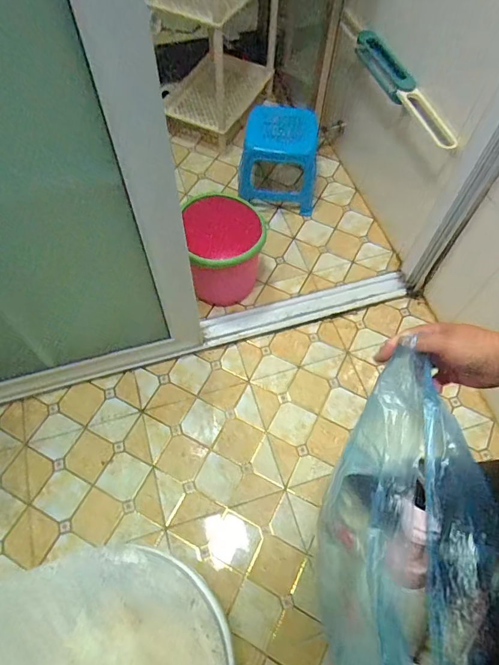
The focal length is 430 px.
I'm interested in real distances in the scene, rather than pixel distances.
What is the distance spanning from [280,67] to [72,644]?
229.9 centimetres

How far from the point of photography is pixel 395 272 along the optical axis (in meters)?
1.380

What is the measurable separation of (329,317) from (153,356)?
547 mm

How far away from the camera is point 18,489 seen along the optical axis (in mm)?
1059

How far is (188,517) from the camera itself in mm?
1043

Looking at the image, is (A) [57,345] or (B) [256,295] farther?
(B) [256,295]

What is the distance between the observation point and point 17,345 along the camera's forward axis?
104.0cm

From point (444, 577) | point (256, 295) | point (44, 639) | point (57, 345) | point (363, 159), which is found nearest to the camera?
point (444, 577)

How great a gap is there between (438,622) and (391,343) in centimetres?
26.3

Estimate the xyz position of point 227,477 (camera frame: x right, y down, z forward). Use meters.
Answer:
(-0.056, 0.371, 1.094)

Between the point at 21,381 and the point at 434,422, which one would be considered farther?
the point at 21,381

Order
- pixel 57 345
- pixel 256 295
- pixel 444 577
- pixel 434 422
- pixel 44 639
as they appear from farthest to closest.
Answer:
pixel 256 295, pixel 57 345, pixel 44 639, pixel 434 422, pixel 444 577

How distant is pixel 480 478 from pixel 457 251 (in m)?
0.849

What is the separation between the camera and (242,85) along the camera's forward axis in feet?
5.887

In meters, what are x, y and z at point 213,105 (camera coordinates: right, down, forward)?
(-0.147, -0.937, 1.763)

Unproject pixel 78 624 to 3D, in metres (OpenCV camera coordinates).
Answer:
(-0.227, 0.389, 0.570)

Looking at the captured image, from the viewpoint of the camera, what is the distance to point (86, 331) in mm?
1069

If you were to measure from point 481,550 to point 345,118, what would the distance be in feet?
5.017

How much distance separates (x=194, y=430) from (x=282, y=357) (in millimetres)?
327

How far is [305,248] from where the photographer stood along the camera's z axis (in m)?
1.465

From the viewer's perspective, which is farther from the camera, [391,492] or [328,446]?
[328,446]

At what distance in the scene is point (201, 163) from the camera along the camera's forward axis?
1676 millimetres

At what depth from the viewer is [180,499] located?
41.71 inches
